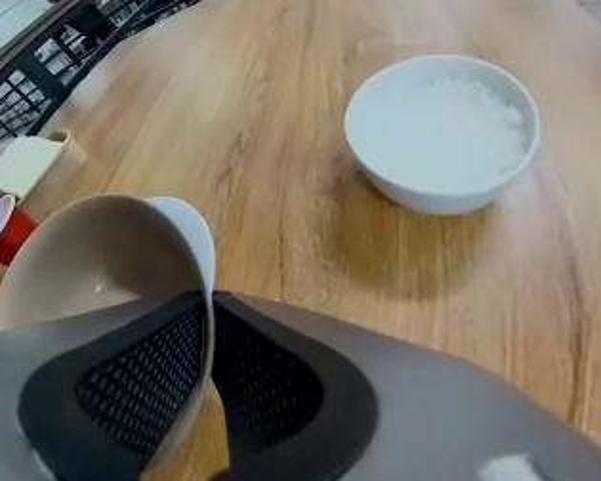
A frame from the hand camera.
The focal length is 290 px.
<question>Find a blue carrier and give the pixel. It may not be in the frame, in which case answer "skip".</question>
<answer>skip</answer>
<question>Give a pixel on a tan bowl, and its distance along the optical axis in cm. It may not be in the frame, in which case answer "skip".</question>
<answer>column 98, row 254, 11.0 cm</answer>
